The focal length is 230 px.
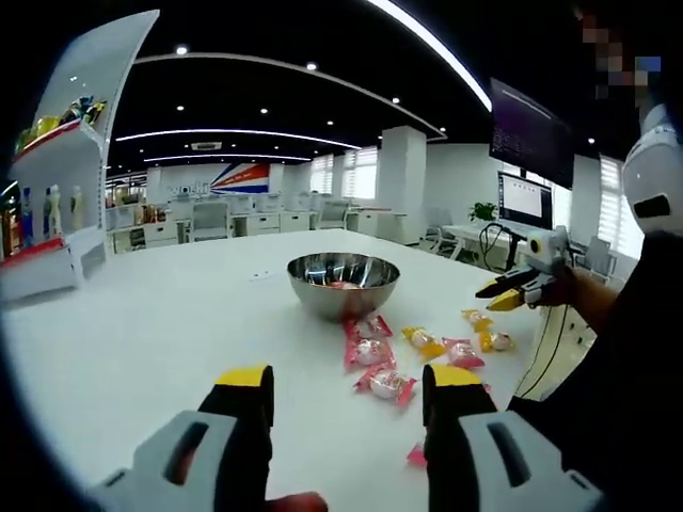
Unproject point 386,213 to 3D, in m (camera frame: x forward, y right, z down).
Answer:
(3.657, 0.628, -0.766)

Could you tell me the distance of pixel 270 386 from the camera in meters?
0.090

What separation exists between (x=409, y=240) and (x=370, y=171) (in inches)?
87.67

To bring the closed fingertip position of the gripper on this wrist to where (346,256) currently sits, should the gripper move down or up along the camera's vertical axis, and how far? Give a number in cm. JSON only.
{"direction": "up", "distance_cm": 5.8}

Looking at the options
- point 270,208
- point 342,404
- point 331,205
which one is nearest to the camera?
point 342,404

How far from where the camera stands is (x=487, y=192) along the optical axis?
13.055 feet

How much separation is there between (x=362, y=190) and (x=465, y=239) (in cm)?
367.0

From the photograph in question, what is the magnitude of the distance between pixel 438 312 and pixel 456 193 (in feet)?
16.058

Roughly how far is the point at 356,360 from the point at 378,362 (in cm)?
2.9

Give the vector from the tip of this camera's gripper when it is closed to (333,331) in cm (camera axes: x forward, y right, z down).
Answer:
(23.4, -2.3, 6.7)

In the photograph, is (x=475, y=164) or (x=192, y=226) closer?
(x=192, y=226)

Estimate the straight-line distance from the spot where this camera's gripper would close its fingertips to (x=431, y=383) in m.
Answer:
0.057

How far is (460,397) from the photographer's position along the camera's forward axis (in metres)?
0.065

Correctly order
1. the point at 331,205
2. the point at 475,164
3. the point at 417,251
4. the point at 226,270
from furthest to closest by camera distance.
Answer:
the point at 475,164 > the point at 331,205 > the point at 417,251 > the point at 226,270

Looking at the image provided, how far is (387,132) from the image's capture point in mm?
4234

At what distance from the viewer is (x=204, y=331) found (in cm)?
30.6

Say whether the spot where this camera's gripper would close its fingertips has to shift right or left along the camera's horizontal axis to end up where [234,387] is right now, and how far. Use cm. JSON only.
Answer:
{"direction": "left", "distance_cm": 4.5}

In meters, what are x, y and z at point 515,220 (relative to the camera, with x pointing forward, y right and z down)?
(0.787, 0.739, -0.176)

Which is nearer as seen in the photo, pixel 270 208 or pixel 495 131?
pixel 495 131

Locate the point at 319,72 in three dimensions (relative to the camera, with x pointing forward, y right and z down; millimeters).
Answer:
(2185, -388, -2481)

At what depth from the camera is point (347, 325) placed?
35.8cm

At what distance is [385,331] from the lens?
34.4 centimetres

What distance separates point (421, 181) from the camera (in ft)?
14.266

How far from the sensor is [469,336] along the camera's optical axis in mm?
345

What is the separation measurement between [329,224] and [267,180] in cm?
440.8

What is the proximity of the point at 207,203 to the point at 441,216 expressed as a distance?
2.967 meters
